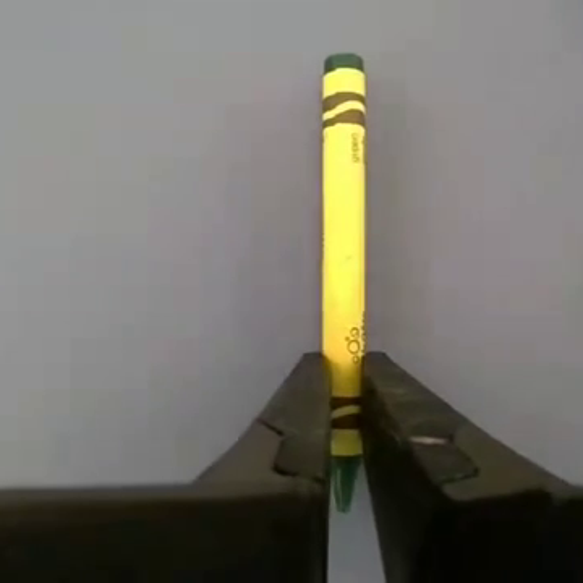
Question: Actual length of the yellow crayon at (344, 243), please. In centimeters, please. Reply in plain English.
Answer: In the real world, the longest dimension of the yellow crayon at (344, 243) is about 8.9 centimeters.

